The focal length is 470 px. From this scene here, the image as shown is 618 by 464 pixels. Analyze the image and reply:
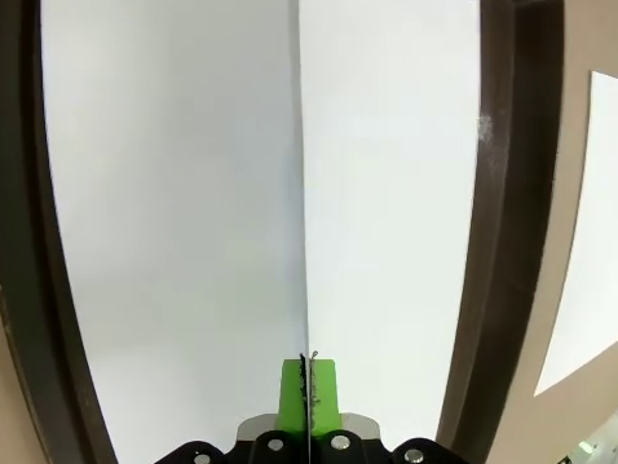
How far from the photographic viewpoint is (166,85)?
158mm

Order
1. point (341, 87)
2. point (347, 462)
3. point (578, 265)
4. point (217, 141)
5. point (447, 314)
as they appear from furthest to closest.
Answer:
point (578, 265) > point (447, 314) > point (341, 87) > point (217, 141) > point (347, 462)

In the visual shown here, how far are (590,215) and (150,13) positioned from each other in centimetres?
36.3

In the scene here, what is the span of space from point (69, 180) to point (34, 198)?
0.015 m

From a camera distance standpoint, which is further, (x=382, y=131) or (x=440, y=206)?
(x=440, y=206)

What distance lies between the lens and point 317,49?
0.608 ft

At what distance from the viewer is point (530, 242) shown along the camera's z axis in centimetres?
27.1

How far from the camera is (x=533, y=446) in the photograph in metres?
0.440

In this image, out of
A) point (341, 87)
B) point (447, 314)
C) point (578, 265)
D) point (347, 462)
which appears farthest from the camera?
point (578, 265)

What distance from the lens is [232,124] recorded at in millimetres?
176

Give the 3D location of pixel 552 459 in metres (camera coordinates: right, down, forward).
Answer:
(0.317, 0.290, 0.496)

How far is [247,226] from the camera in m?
0.191

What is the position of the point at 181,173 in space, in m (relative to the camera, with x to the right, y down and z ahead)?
(-0.048, -0.022, 0.171)

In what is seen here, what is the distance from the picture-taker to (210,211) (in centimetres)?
18.1

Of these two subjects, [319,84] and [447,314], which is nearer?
[319,84]

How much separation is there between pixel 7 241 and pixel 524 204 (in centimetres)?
27.2

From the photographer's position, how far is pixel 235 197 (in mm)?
185

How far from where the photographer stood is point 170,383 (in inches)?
7.55

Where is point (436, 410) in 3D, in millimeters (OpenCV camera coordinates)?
(90, 124, 303)

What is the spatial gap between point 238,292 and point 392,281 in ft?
0.285

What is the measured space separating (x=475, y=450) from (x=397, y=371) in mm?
131

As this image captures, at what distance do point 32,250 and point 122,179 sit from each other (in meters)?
0.043

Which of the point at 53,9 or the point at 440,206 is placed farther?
the point at 440,206
